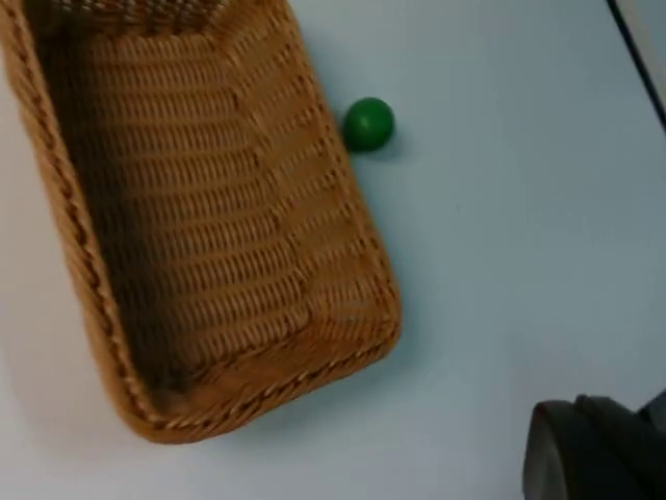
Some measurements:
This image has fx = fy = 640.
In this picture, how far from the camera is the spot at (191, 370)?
About 38.2 cm
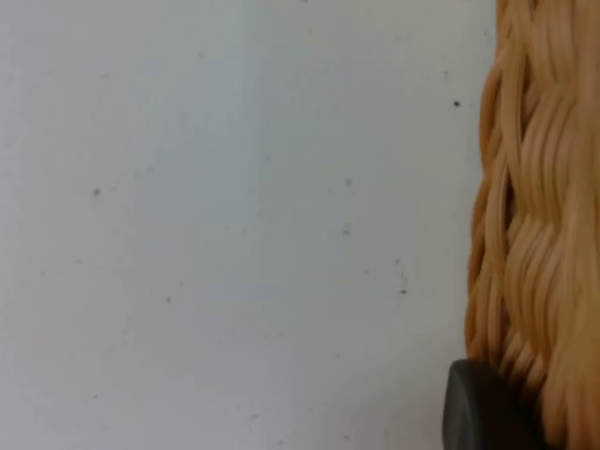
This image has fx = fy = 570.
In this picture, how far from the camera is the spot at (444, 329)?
About 14.4 cm
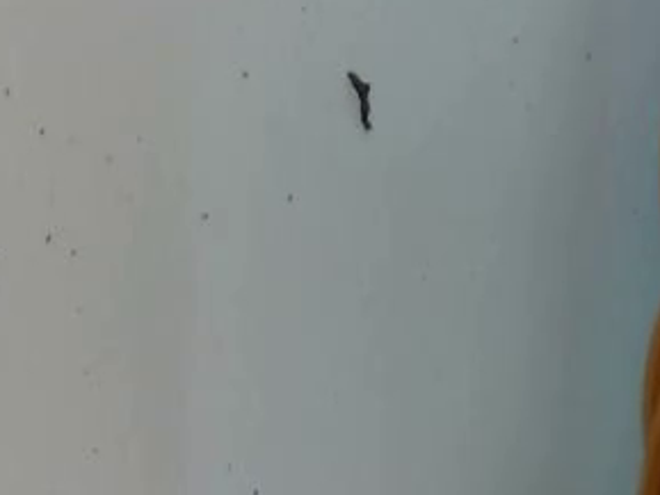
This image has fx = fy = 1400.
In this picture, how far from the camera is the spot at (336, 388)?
About 23.7 cm
